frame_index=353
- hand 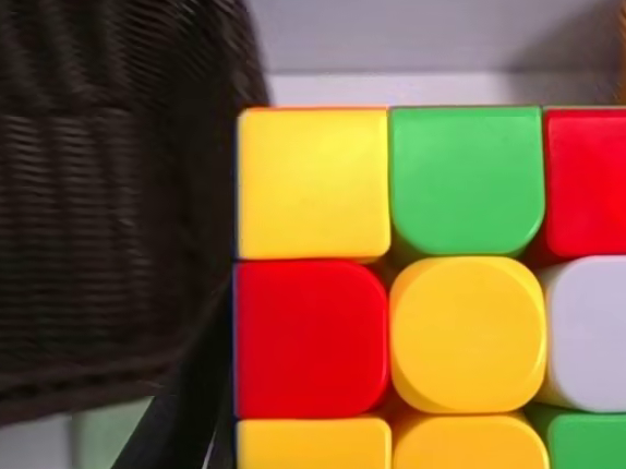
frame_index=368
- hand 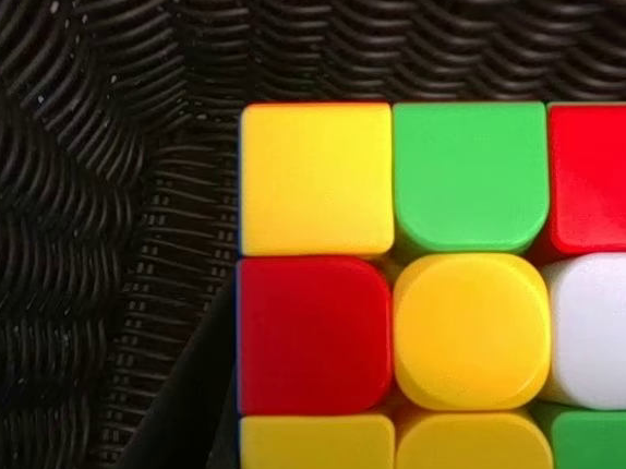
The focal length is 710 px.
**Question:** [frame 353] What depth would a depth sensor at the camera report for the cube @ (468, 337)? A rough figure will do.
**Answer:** I'd say 0.08 m.

